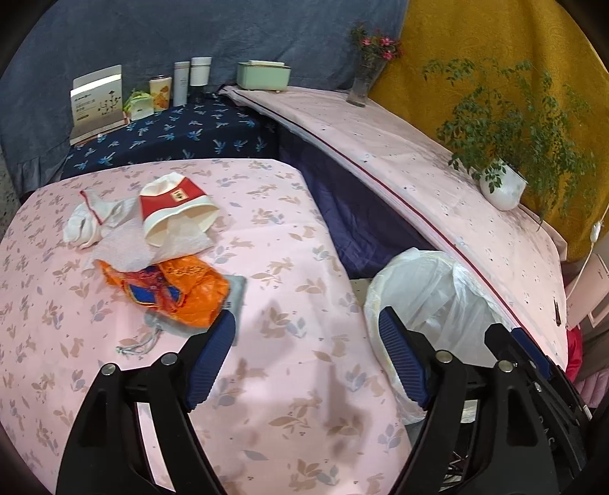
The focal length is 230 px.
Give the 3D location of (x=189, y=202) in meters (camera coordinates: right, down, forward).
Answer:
(-0.121, -0.046, 0.220)

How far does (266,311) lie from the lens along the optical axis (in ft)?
0.760

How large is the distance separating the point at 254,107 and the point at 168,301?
0.687 meters

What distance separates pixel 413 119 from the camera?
91.9cm

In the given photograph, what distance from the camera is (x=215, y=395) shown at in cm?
16.3

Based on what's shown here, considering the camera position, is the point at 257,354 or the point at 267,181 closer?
the point at 257,354

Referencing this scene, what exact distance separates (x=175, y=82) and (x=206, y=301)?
0.897m

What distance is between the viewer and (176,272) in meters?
0.204

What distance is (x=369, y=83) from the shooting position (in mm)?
878

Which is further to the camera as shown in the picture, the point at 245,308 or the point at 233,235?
the point at 233,235

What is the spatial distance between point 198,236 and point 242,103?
0.718 meters

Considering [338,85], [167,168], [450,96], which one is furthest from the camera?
[338,85]

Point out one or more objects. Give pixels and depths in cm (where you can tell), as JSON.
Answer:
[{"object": "pink leaf-patterned tablecloth", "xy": [296, 381], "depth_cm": 19.0}, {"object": "tipped red-and-white paper cup", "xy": [172, 207], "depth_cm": 21.1}, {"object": "grey drawstring pouch", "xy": [231, 293], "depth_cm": 22.6}, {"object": "white tissue", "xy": [125, 248], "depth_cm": 19.1}, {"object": "small white crumpled scrap", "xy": [82, 224]}, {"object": "crumpled orange wrapper", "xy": [172, 287], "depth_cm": 20.1}]

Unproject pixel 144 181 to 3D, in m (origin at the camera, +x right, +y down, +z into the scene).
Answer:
(-0.274, -0.112, 0.320)

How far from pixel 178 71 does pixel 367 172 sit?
0.805 m

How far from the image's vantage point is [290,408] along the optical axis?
0.171 meters

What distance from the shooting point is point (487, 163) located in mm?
514

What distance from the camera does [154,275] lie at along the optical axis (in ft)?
0.660
